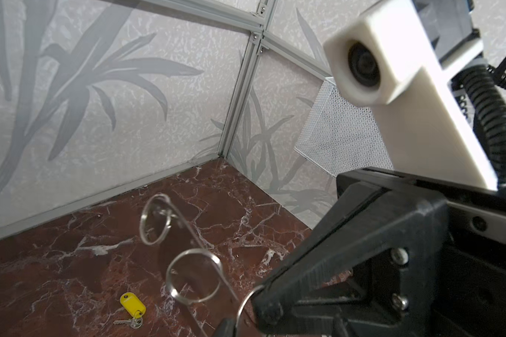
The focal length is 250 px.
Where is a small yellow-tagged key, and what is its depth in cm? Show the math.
Pixel: (130, 300)
Endpoints: (123, 294), (142, 315)
Span in the image = √((142 − 123)² + (315 − 294)²) = 28 px
Actual span ≈ 4.9 cm
Distance = focal length × actual span ÷ span in the image = 250 × 4.9 ÷ 28 = 43.8 cm
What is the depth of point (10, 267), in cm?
38.6
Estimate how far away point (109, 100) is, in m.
0.478
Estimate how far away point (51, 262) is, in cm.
41.2
